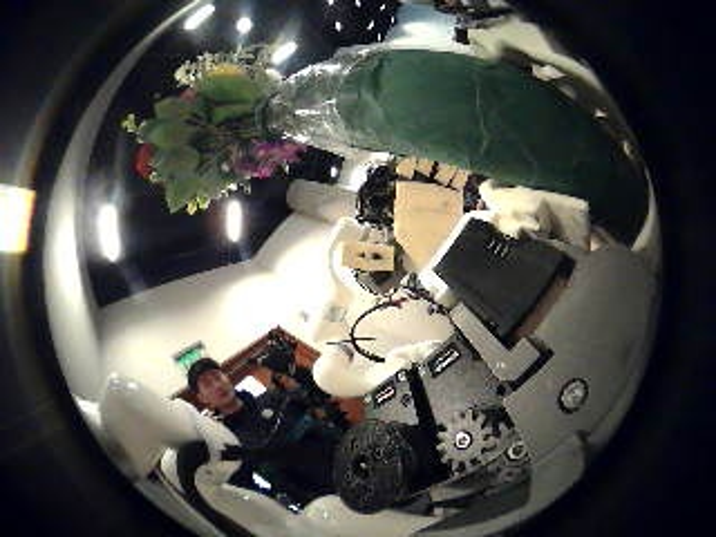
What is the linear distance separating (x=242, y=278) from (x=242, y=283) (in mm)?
101

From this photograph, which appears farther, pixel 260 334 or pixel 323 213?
pixel 323 213

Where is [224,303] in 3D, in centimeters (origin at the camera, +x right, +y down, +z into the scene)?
(-138.3, 41.8, 152.4)

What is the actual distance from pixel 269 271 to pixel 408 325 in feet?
6.627

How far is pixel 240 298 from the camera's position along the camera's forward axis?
5.483 feet

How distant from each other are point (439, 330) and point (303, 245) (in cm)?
228.3

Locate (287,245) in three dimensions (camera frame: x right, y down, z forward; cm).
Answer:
(-103.6, -30.6, 255.8)

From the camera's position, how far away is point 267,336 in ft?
4.563

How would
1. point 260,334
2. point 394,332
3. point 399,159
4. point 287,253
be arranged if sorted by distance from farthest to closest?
point 287,253, point 394,332, point 260,334, point 399,159

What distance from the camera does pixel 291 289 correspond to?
2078mm

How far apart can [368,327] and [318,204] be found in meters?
2.035

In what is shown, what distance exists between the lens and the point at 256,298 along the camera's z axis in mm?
1762

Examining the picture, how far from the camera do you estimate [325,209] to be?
264.5 cm

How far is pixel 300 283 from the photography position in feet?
7.096

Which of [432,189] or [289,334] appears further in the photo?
[289,334]

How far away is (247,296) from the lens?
5.693 ft

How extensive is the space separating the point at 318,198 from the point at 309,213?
1.006 feet

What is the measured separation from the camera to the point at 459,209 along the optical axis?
0.174 meters

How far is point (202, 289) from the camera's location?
1.549 metres

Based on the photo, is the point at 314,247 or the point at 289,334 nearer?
the point at 289,334

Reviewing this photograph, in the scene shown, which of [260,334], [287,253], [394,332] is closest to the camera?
[260,334]

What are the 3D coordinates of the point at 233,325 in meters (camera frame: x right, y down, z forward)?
(-1.129, 0.579, 1.337)

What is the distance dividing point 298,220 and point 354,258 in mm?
3030
